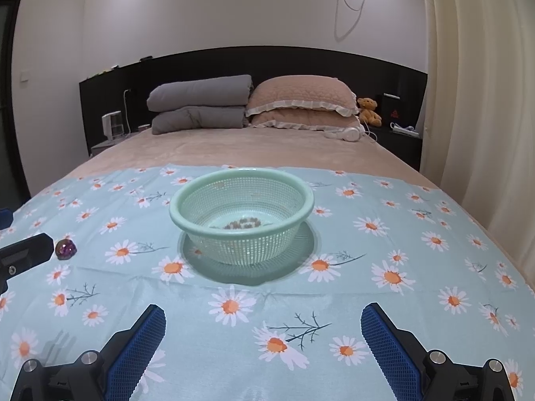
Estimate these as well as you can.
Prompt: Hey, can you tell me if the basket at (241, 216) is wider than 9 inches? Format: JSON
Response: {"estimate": false}

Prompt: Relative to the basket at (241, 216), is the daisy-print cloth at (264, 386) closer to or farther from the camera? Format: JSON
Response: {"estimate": "closer"}

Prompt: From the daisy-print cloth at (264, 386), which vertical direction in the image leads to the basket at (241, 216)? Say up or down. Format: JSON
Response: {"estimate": "up"}

